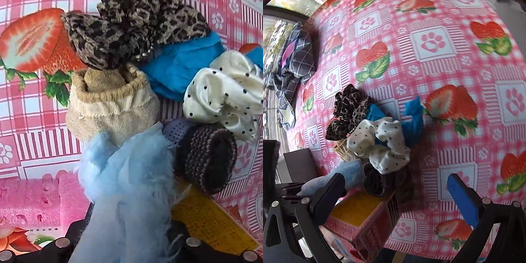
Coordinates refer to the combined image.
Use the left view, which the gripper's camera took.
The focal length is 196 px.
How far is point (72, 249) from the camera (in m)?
0.079
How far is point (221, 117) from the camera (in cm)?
13.3
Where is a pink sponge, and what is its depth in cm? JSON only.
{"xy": [30, 202], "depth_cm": 14.1}
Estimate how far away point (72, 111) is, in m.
0.126
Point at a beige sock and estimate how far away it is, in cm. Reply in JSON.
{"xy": [112, 108], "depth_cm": 12.0}
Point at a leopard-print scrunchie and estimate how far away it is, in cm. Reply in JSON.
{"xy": [135, 10], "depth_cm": 10.2}
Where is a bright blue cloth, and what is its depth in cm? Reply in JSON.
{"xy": [179, 67], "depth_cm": 14.0}
